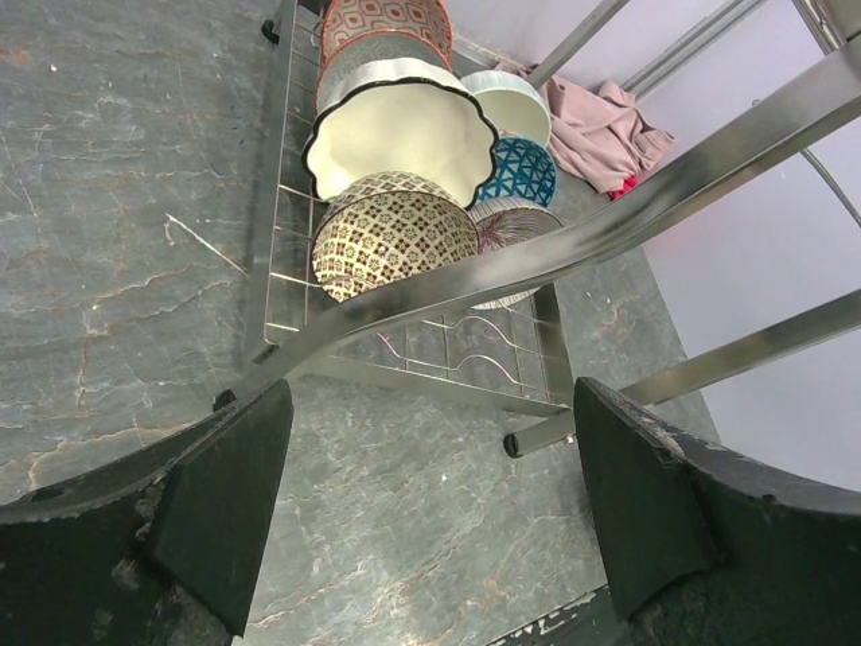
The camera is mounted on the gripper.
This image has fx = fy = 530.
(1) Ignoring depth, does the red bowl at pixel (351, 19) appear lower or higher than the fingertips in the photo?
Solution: higher
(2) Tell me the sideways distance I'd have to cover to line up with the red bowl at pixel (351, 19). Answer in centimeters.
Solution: left: 6.4 centimeters
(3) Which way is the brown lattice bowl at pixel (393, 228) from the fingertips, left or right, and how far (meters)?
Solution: left: 0.026 meters
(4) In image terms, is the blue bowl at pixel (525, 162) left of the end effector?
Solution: no
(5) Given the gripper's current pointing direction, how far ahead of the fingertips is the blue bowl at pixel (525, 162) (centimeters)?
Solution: 31.9 centimeters
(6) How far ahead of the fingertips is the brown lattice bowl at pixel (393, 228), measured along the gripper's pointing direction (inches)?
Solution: 7.7 inches
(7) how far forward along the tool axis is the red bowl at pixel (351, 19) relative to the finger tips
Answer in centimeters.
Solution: 37.5 centimeters
